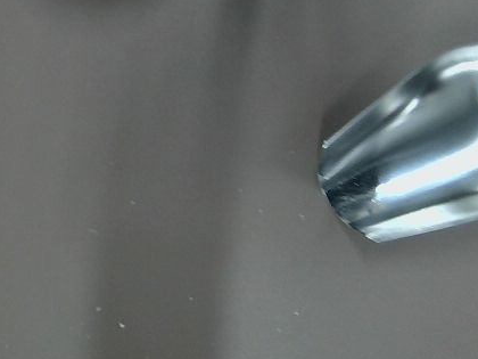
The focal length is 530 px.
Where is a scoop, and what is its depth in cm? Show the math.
Position in the image: (459, 145)
Edges: (424, 67), (463, 222)
Apparent size = sqrt((463 - 424)^2 + (222 - 67)^2) = 160 px
True size ≈ 9.7 cm
Distance = focal length * true size / apparent size = 530 * 9.7 / 160 = 32.1 cm
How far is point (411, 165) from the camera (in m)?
0.326
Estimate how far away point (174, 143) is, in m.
0.361
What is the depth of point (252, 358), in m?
0.347
